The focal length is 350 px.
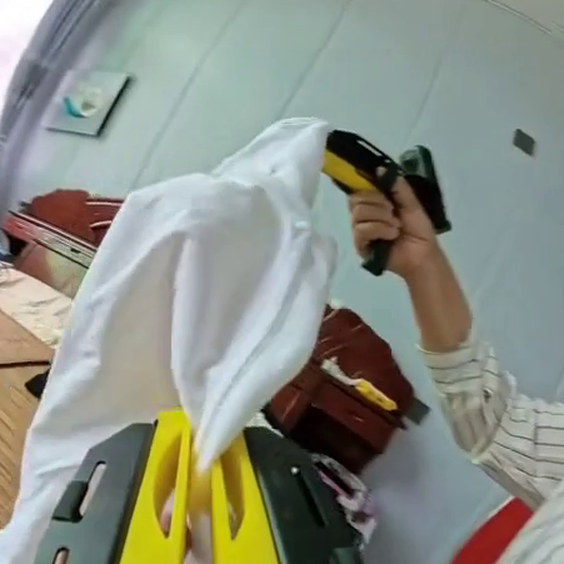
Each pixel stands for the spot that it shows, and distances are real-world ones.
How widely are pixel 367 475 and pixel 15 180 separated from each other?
329.7 centimetres

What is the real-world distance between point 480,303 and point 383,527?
1351mm

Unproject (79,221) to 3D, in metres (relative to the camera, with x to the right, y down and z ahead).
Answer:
(-1.250, -0.470, 2.087)

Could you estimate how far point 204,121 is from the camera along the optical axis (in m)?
2.161

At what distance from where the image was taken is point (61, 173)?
230.4 cm

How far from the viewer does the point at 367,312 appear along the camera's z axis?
1.917 meters

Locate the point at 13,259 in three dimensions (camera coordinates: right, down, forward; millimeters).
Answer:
(-1764, -300, 2002)

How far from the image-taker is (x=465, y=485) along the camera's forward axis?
66.37 inches

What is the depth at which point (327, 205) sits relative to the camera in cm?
199.2

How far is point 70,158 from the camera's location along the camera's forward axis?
7.564 ft

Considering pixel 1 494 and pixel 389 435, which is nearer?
pixel 1 494

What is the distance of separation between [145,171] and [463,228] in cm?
185.7

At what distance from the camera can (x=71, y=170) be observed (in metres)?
2.289

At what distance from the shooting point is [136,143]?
7.296 feet

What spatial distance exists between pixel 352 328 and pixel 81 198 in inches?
73.95

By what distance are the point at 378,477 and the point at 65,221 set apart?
2.483 meters

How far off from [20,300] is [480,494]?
9.104ft

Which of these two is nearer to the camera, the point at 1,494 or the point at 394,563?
the point at 1,494

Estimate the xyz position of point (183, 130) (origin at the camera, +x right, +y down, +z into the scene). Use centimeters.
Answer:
(-55.4, -98.9, 217.8)

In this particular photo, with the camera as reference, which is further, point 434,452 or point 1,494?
point 434,452

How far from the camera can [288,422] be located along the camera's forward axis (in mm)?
1544
